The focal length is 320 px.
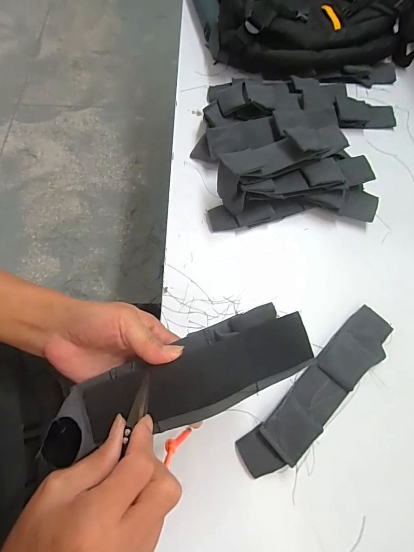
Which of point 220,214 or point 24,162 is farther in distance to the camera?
point 24,162

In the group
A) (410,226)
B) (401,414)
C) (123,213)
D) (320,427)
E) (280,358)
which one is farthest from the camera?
(123,213)

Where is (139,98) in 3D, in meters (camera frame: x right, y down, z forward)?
(-0.364, -0.961, 1.590)

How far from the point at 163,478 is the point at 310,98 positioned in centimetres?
50.9

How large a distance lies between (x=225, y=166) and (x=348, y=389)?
0.292m

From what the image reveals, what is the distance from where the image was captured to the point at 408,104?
537mm

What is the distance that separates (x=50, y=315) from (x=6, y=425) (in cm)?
8.8

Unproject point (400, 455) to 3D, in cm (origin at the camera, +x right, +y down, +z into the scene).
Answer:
(21.3, 19.3, 38.4)

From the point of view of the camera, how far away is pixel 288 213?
0.448m

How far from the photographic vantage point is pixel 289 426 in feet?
1.156

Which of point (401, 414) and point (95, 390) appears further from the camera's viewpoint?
point (401, 414)

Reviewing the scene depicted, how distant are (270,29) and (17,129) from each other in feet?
5.246

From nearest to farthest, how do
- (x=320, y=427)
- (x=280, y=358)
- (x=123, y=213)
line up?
(x=280, y=358), (x=320, y=427), (x=123, y=213)

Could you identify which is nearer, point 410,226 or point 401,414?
point 401,414

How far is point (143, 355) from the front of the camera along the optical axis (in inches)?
9.45

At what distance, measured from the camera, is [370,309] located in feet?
1.334

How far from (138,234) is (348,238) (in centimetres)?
98.1

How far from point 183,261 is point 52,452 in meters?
0.258

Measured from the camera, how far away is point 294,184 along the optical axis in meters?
0.416

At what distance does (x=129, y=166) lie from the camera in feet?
4.624

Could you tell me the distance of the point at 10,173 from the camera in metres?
1.430

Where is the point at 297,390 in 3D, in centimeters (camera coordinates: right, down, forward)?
(10.0, 12.5, 37.8)

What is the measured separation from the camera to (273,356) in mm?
246
